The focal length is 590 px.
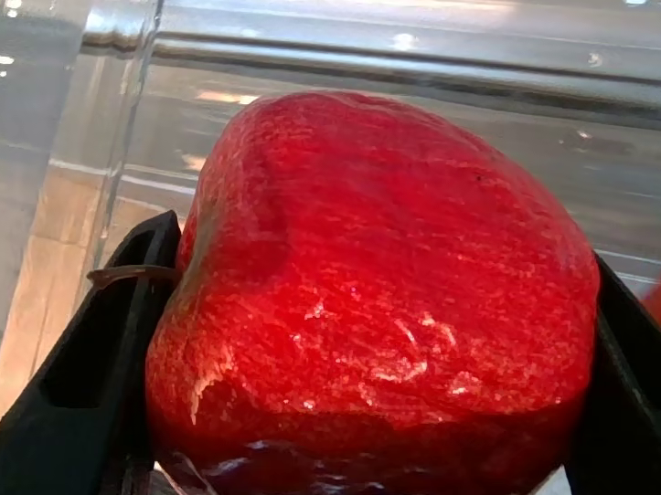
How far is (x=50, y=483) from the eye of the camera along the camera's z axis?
2.54 inches

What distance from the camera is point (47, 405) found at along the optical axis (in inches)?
2.90

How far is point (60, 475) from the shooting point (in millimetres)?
66

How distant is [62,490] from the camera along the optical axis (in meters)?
0.064

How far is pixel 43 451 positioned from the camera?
68 mm

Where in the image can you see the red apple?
[373, 321]
